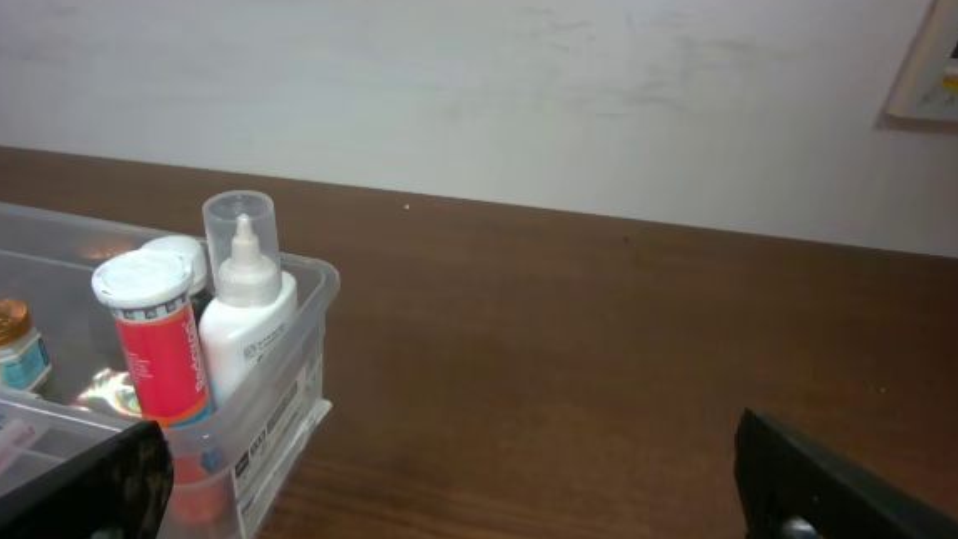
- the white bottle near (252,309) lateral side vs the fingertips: left
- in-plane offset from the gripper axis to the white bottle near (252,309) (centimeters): left by 8.5 and down by 5.9
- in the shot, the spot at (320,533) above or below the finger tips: below
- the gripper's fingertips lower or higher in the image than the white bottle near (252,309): lower
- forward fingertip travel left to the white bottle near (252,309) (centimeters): 14.8
